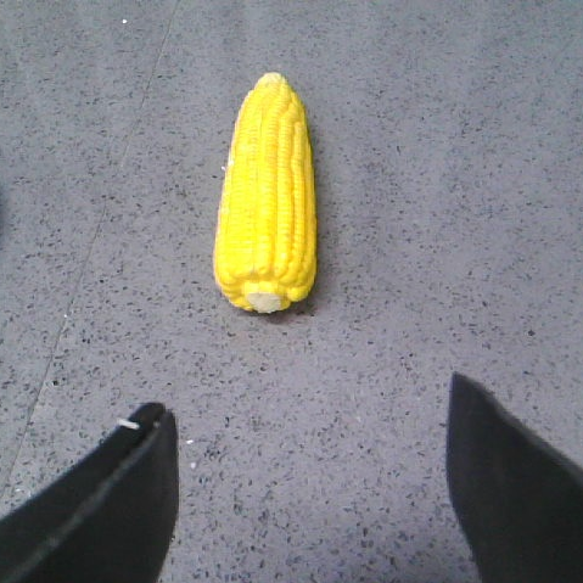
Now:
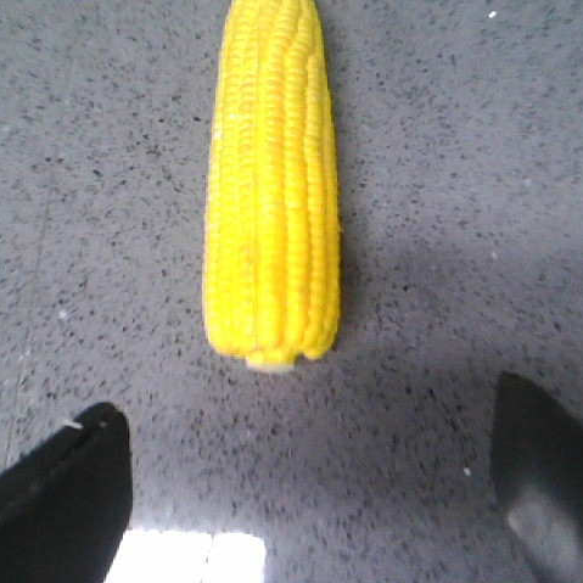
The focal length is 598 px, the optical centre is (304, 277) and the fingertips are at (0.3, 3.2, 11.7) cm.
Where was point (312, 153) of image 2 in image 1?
[297, 168]
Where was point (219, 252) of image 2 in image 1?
[228, 218]
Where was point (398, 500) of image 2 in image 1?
[363, 418]
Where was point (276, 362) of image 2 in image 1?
[268, 292]
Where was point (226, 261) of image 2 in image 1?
[233, 221]
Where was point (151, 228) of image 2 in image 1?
[175, 237]
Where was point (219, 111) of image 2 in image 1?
[233, 148]
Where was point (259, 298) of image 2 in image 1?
[257, 238]
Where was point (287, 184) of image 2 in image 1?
[279, 179]
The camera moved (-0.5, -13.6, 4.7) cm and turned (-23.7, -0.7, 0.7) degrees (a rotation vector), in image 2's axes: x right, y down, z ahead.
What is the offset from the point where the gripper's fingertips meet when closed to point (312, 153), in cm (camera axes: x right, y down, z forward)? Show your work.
Match in image 1: (297, 168)
Lens distortion: small
With the camera's turn undone = (297, 168) rotated by (23.7, 0.7, -0.7) degrees = (300, -127)
Disparity in y = -127 - 153 = -280 px
Pixels from centre = -127 - 277 = -404 px
Depth = (focal length * move down - pixels from centre * move ahead) / disparity = (598 * (-13.6) - (-404) * 4.7) / (-280) = (-8132.8 - (-1898.8)) / (-280) = -6234 / (-280) = 22.3 cm
Right of the camera = (x - centre x) * depth / focal length = (312 - 304) * 22.3 / 598 = 0.3 cm
Down from the camera = (y - centre y) * depth / focal length = (153 - 277) * 22.3 / 598 = -4.6 cm
Offset = (right, down, depth) - fingertips = (0.3, -4.6, 22.3) - (0.3, 3.2, 11.7) = (0.0, -7.8, 10.6) cm
Would closing now pinch that exact spot? no
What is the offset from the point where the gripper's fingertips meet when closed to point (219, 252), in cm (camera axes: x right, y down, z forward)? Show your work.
Match in image 1: (228, 218)
Lens distortion: small
With the camera's turn undone = (228, 218) rotated by (23.7, 0.7, -0.7) degrees = (223, -58)
Disparity in y = -58 - 252 = -310 px
Pixels from centre = -58 - 277 = -335 px
Depth = (focal length * move down - pixels from centre * move ahead) / disparity = (598 * (-13.6) - (-335) * 4.7) / (-310) = (-8132.8 - (-1574.5)) / (-310) = -6558.3 / (-310) = 21.2 cm
Right of the camera = (x - centre x) * depth / focal length = (219 - 304) * 21.2 / 598 = -3.0 cm
Down from the camera = (y - centre y) * depth / focal length = (252 - 277) * 21.2 / 598 = -0.9 cm
Offset = (right, down, depth) - fingertips = (-3.0, -0.9, 21.2) - (0.3, 3.2, 11.7) = (-3.3, -4.1, 9.5) cm
Would closing now pinch that exact spot? no
